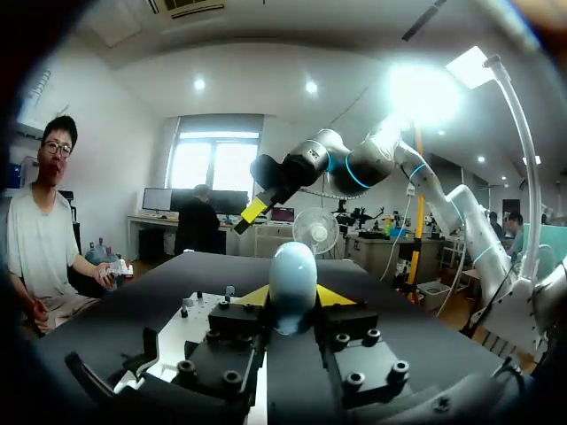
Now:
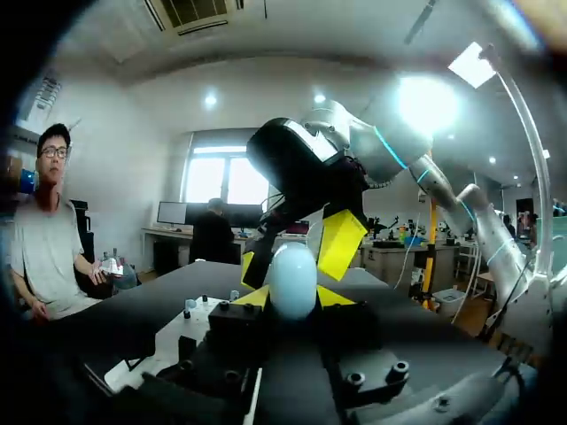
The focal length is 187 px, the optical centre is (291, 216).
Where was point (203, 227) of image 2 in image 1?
[189, 215]
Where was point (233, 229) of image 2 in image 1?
[218, 216]
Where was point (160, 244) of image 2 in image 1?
[146, 232]
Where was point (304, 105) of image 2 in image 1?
[294, 92]
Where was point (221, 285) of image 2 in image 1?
[216, 281]
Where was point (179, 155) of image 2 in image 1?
[165, 140]
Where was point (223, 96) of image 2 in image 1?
[213, 82]
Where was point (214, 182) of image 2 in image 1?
[200, 168]
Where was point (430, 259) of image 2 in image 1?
[416, 253]
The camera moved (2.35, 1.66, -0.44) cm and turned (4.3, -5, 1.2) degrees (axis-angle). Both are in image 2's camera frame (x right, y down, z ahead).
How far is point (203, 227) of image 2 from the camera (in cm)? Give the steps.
Match in image 1: (189, 215)
Lens distortion: too large to triangulate
Depth by eye ≈ 176.1 cm
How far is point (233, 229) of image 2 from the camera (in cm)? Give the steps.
Match in image 1: (218, 216)
Lens distortion: small
Without the rotation = (218, 216) rotated by (-4.3, 5, -1.2) degrees = (236, 231)
Disparity in x = 236 - 233 = 3 px, too small to triangulate
Depth by eye ≈ 247.1 cm
